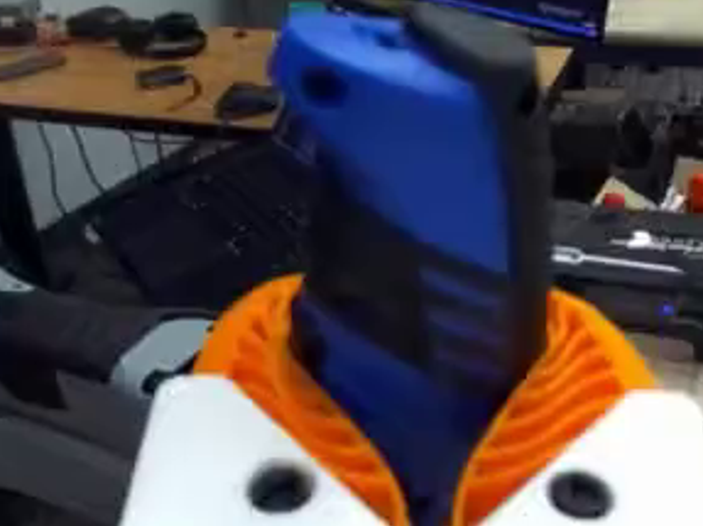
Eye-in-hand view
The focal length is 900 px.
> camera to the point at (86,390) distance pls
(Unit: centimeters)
Somewhere near 43.5 cm.
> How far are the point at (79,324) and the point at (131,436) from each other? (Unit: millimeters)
Around 62 mm, point to point.
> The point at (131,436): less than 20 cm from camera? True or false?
False
